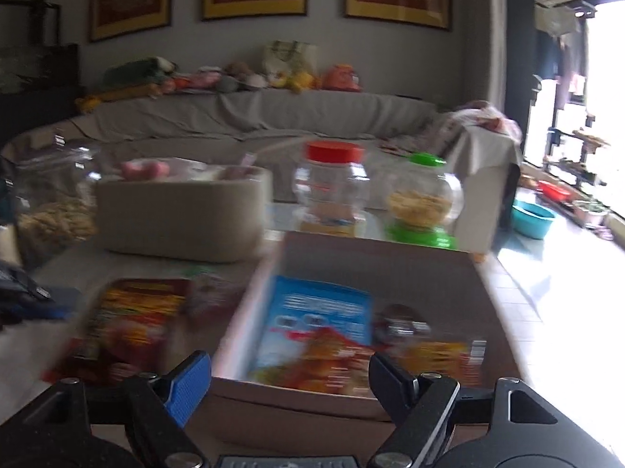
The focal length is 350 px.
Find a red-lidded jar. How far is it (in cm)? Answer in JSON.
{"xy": [330, 187], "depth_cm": 37.6}
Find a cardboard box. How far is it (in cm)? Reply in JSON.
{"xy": [250, 414], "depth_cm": 19.7}
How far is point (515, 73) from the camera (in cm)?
142.0
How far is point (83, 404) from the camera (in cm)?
7.3
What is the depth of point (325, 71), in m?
1.906
